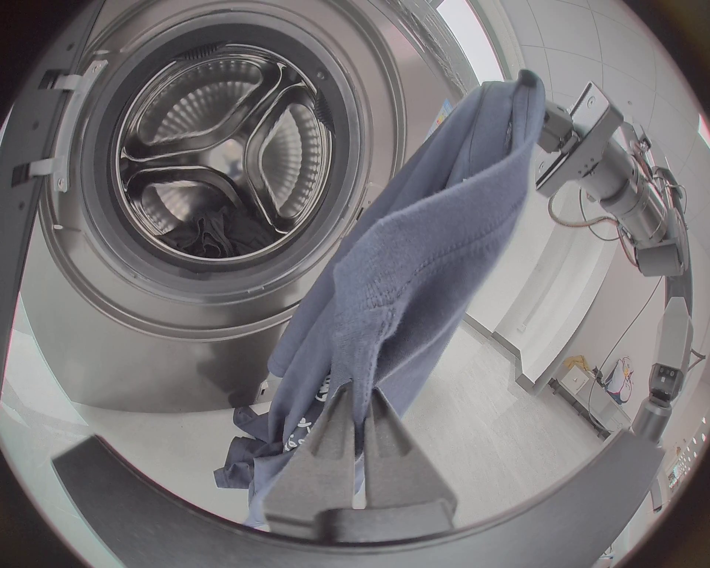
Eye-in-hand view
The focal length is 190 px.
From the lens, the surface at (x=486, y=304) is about 75.4 in away.
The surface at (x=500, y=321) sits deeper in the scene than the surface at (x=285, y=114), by 58.1 in.
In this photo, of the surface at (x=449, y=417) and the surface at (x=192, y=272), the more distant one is the surface at (x=449, y=417).
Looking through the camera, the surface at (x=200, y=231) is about 9.7 in away.
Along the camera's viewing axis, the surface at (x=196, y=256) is 8.9 in out.
